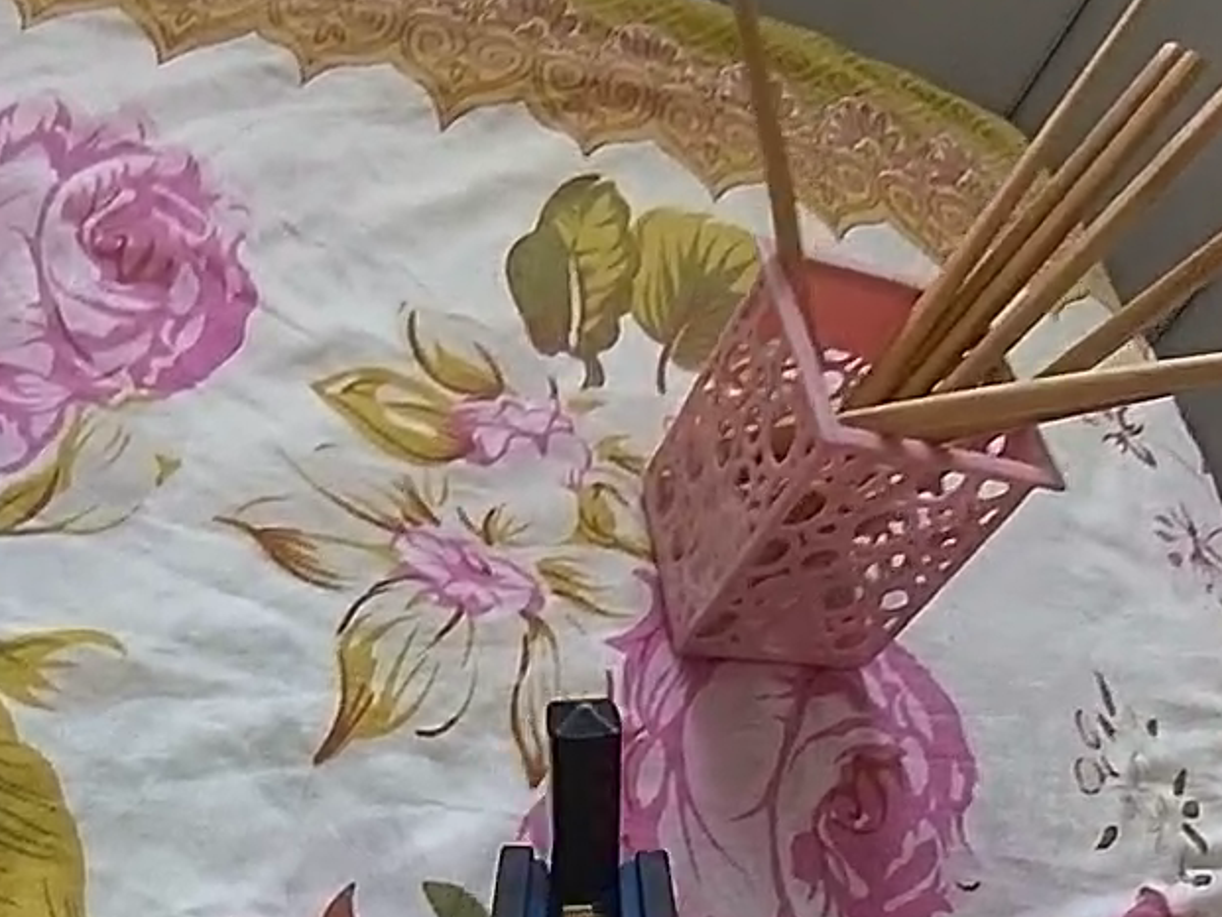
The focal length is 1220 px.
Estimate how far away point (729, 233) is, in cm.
49.1
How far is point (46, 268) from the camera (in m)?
0.35
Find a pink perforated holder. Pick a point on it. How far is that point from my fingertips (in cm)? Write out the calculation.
Where the fingertips would meet: pixel (590, 909), depth ≈ 13.1 cm
Pink perforated holder: pixel (805, 536), depth ≈ 31.4 cm
Ahead = object depth - fingertip depth = 31.4 - 13.1 = 18.3 cm
Right of the fingertips ≈ 5.6 cm
Down from the fingertips ≈ -5.0 cm
Distance = √(ahead² + right² + down²) = √(18.3² + 5.6² + (-5.0)²) = 19.8 cm
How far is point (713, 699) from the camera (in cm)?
35.1
